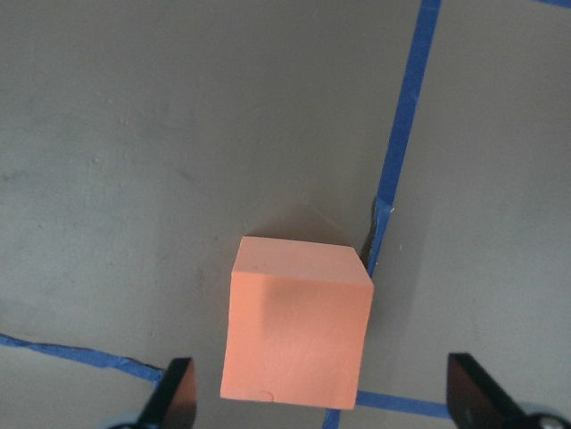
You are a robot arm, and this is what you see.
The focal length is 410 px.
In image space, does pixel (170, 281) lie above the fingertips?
Yes.
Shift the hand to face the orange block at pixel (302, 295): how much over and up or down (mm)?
6 mm left, 23 mm up.
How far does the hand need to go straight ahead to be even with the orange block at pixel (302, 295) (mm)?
Roughly 16 mm.
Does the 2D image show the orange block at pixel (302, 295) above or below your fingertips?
Above.
